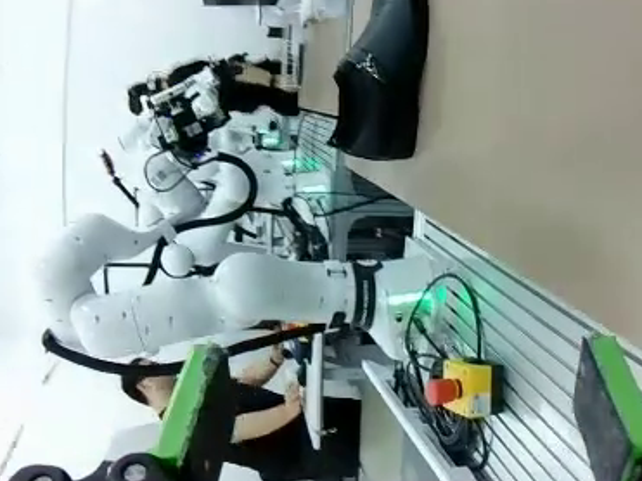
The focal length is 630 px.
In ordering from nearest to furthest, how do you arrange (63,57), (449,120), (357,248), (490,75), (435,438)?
(490,75) → (449,120) → (435,438) → (357,248) → (63,57)

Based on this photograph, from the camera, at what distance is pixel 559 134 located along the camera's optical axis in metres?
0.458

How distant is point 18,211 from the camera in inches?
184.58

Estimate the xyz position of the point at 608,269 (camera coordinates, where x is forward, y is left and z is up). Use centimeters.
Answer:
(39.7, -19.5, -2.2)

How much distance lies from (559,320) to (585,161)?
12.90 inches

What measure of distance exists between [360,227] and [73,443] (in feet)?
8.067

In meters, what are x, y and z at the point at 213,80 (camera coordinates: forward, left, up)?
(1.269, 0.228, 0.330)

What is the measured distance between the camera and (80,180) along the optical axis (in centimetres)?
476.2

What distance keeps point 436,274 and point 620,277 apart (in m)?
0.696

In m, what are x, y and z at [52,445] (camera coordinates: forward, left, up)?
(3.471, 1.647, -1.266)

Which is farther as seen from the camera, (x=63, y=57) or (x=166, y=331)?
(x=63, y=57)

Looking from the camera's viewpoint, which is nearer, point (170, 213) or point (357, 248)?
point (170, 213)

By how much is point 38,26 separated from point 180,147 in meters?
4.147

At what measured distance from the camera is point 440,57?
716mm

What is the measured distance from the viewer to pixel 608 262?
397mm

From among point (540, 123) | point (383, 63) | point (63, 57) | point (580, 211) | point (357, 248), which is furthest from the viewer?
point (63, 57)

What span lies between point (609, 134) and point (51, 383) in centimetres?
447.5

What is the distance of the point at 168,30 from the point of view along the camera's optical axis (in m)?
4.746

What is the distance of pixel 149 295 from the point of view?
1.029 metres

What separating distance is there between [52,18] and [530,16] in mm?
4956

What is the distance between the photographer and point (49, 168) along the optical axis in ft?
15.433

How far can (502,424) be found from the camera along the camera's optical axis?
2.713 feet

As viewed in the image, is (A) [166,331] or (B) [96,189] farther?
(B) [96,189]
